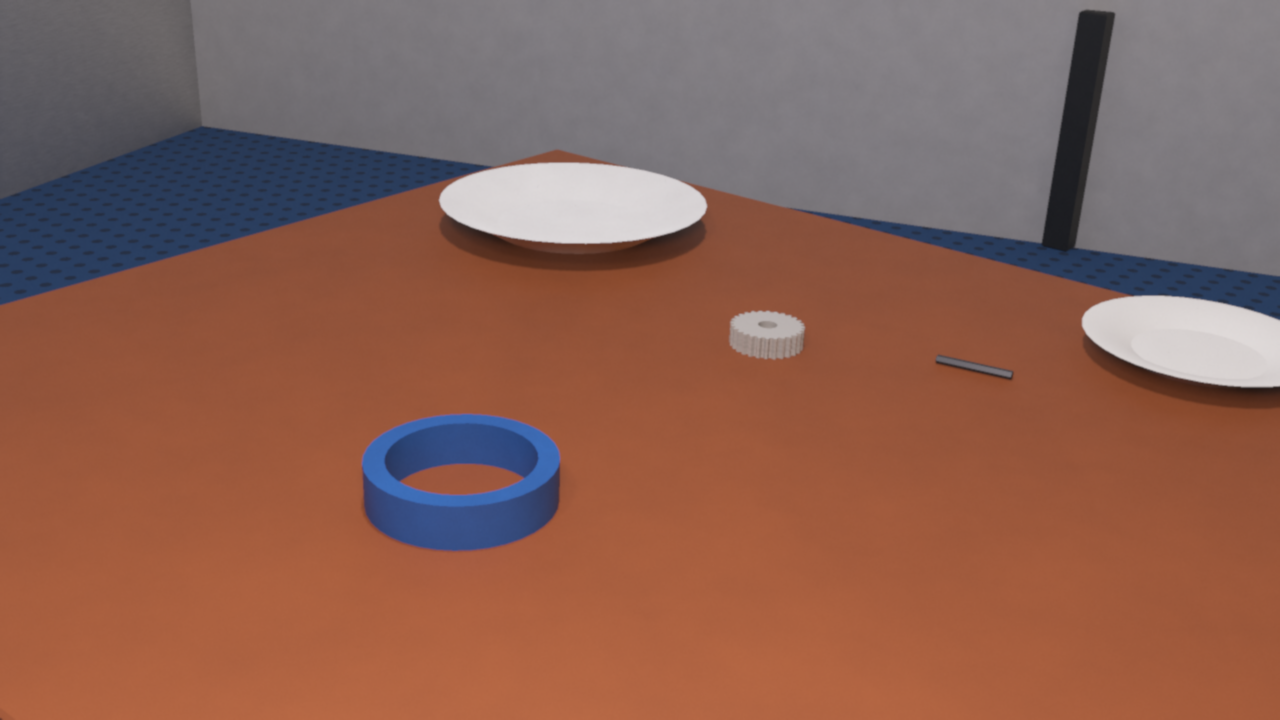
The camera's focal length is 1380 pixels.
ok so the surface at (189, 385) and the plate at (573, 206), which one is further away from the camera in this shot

plate at (573, 206)

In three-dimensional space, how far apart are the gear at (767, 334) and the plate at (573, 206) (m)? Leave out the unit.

0.314

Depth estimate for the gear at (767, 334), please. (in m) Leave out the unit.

0.873

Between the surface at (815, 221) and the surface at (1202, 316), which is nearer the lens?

surface at (1202, 316)

